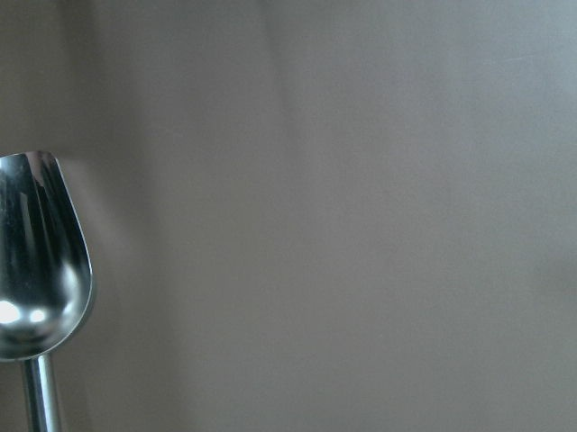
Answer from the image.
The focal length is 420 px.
I want the one farther from the camera, the point at <413, 391> or the point at <9, 319>.
Answer: The point at <413, 391>.
Estimate the distance from the camera to the point at <32, 209>. A rough figure will do. Write numbers in words.
Answer: Thirty-one centimetres.
Estimate how far from the lens the point at <106, 358> is. A rough figure will do. Write numbers in words.
Answer: Thirty-three centimetres.
What's the camera depth reading for the point at <193, 298>? A rough figure will do. Write numbers in words.
Answer: Thirty-three centimetres.
